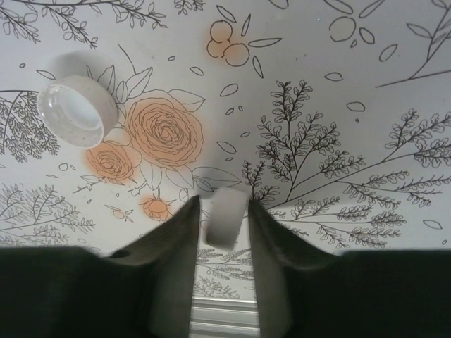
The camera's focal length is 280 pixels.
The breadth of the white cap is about 1.7 cm.
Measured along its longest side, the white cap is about 3.1 cm.
